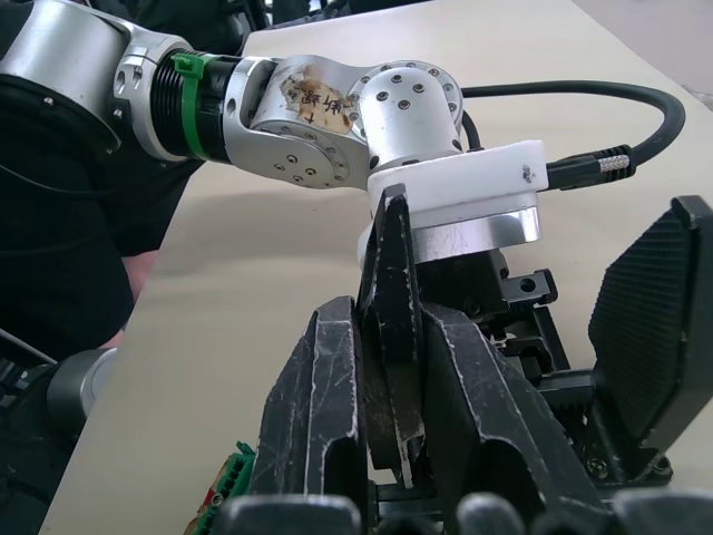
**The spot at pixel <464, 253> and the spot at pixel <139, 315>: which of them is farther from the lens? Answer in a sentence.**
I think the spot at pixel <139, 315>.

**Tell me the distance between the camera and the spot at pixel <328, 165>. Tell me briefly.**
Maybe 0.216 metres.

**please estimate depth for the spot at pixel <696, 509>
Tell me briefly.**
Somewhere near 0.047 metres.

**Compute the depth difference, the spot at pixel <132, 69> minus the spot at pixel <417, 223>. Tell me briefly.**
by 0.100 metres

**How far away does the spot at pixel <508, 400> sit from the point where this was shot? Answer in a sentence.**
I'd say 0.062 metres.

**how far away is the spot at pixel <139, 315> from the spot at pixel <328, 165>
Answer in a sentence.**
They're about 0.136 metres apart.

